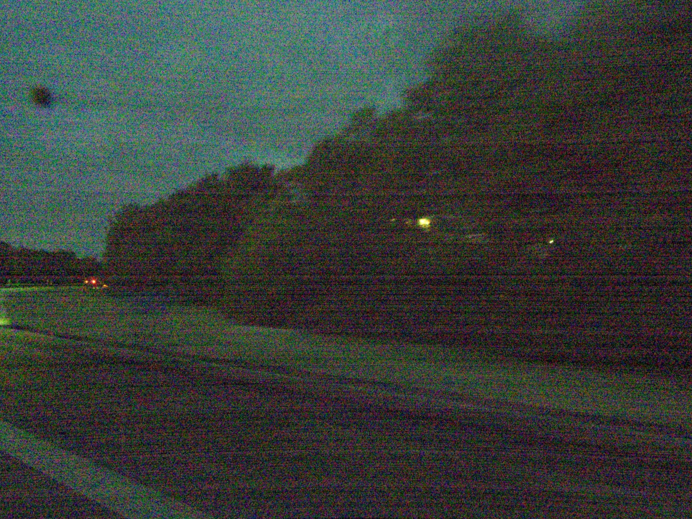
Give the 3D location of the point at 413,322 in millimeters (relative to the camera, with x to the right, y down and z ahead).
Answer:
(2529, 2265, 15693)

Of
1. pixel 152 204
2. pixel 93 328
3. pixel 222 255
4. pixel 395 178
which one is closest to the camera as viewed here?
pixel 93 328

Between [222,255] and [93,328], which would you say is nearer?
[93,328]

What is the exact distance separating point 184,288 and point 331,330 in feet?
75.1

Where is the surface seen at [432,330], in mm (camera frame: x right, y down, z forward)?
(3371, 2657, 16383)

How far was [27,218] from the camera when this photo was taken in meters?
7.39

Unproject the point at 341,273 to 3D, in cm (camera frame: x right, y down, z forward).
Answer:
(-19, 66, 2115)

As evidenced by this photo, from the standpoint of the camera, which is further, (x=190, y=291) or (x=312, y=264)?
(x=190, y=291)

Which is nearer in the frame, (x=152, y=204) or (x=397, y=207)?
(x=397, y=207)

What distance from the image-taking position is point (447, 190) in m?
16.9

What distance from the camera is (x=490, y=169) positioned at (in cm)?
1312

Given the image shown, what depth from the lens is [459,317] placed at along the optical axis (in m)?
13.4

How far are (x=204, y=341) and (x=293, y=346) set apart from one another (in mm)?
2451

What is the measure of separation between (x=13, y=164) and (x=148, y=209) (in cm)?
5381

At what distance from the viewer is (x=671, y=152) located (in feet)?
36.0

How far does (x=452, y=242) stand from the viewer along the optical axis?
13109mm

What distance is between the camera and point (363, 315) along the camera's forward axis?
17555 mm

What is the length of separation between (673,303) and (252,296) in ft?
55.3

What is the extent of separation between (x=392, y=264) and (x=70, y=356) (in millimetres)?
11737

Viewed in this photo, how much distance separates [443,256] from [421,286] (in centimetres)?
221

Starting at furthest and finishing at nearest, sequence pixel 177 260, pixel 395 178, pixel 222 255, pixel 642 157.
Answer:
1. pixel 177 260
2. pixel 222 255
3. pixel 395 178
4. pixel 642 157

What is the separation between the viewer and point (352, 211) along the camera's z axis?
19.3m

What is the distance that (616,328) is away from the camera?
1115 centimetres
